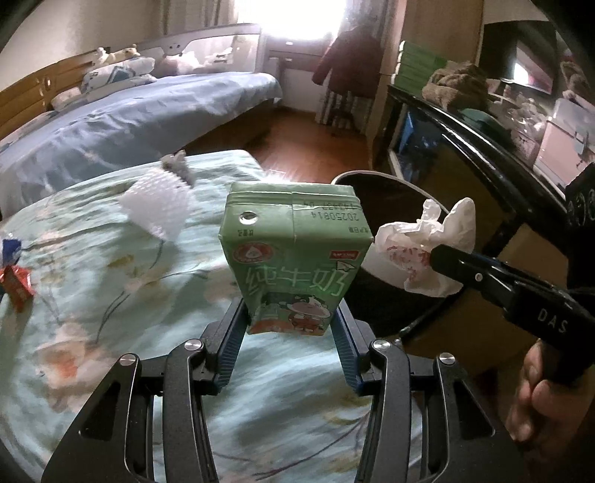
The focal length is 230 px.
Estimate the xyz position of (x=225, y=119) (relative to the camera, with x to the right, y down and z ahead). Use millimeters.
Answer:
(-293, -604, 973)

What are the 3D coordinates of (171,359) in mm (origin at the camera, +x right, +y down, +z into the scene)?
(-40, 40, 66)

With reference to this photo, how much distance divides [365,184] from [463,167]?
0.252m

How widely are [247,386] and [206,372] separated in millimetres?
90

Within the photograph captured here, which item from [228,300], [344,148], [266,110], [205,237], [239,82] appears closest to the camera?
[228,300]

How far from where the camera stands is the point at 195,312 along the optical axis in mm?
174

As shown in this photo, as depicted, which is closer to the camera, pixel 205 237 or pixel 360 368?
pixel 360 368

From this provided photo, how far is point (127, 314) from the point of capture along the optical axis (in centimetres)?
15.9

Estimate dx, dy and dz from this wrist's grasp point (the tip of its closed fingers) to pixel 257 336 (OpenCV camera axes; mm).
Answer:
(-22, 37, 37)

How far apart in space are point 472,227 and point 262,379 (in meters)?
0.171

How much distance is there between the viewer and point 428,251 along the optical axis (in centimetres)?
12.6

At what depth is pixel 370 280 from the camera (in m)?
0.216

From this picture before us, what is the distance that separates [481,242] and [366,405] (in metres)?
0.320

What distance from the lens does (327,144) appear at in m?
1.761

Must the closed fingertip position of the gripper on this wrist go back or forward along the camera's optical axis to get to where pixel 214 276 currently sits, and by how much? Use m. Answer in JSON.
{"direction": "forward", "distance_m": 0.064}

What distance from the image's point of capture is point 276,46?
1797 mm

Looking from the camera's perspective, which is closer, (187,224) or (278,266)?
(278,266)

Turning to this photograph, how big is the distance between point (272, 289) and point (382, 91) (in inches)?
77.85

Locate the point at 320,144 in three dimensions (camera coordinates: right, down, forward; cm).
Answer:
(27.9, -80.8, 173.0)

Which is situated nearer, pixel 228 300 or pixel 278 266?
pixel 278 266

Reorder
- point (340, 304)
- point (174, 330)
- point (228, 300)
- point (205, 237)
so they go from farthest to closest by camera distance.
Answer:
point (205, 237)
point (228, 300)
point (174, 330)
point (340, 304)

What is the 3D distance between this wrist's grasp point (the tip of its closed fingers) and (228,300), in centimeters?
7.6

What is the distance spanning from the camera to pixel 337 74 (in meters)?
1.554

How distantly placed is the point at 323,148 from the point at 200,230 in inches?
66.16

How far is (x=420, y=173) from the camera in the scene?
0.611 m

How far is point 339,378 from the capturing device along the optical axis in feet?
0.476

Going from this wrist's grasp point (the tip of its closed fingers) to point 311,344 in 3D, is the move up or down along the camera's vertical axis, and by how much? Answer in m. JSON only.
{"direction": "down", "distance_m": 0.044}
